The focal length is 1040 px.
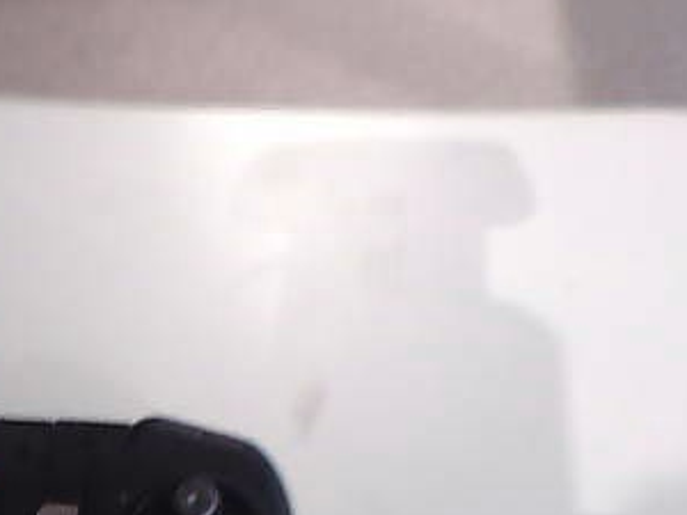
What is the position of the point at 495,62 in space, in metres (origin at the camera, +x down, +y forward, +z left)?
(-0.282, 1.530, -0.219)

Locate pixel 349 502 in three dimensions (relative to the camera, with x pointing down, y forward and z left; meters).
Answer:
(0.061, 0.262, -0.001)

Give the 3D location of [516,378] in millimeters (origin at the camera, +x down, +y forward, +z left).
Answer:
(33, 291, -47)

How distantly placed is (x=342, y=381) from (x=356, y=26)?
1328mm

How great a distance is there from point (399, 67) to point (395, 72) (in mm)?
14

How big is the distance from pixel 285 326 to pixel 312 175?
60mm

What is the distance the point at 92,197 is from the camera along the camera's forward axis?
317 millimetres

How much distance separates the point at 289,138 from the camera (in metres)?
0.341

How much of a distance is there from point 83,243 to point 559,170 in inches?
6.03

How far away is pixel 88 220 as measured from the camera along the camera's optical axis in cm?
31.1

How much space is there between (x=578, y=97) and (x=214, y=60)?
51.5 centimetres

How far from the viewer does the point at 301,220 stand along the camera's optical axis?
12.56 inches

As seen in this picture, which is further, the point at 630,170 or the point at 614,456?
the point at 630,170

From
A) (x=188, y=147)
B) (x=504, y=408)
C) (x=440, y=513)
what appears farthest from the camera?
(x=188, y=147)

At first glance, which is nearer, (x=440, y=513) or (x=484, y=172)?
(x=440, y=513)

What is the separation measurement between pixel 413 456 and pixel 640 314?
0.083m

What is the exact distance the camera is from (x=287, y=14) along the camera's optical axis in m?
1.566

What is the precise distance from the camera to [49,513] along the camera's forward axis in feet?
0.722

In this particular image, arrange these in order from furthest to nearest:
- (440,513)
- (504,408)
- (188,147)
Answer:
(188,147), (504,408), (440,513)

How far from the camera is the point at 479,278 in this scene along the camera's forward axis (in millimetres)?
311

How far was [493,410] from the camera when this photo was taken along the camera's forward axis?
0.929 ft

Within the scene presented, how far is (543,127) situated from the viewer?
0.354 meters

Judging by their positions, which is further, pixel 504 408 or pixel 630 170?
pixel 630 170
